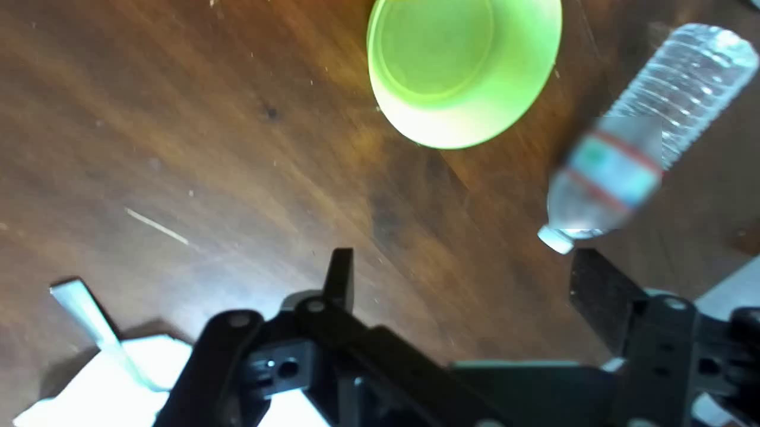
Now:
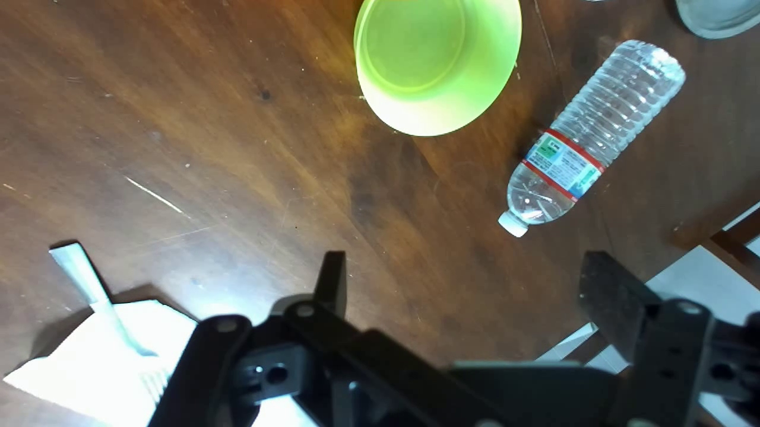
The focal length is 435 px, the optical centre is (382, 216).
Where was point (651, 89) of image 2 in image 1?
[717, 78]
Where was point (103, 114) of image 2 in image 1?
[95, 143]
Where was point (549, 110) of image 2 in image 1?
[593, 111]
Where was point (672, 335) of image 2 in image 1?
on the gripper
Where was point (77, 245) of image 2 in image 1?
[79, 283]
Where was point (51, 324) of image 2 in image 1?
[58, 364]
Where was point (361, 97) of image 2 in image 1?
[377, 109]
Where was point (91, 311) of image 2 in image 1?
[98, 349]
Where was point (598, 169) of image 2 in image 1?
[655, 173]
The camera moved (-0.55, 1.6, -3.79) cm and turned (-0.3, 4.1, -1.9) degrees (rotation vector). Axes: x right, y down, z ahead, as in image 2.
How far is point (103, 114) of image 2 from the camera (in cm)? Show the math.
Same point in image 1: (95, 143)
Lens distortion: small
With the camera's turn undone = (95, 143) rotated by (0.3, -4.1, 1.9) degrees = (51, 126)
Parallax in x = 51 − 103 = -52 px
Pixels from centre = 51 − 382 = -331 px
Depth = (focal length × move right − pixels from centre × move ahead) / parallax = (435 × (-0.55) − (-331) × (-3.79)) / (-52) = (-239.25 − 1254.49) / (-52) = -1493.74 / (-52) = 28.7 cm
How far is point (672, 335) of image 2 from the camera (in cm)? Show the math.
Same point in image 1: it moves with the camera, so can't triangulate
Depth by eye ≈ 9.7 cm
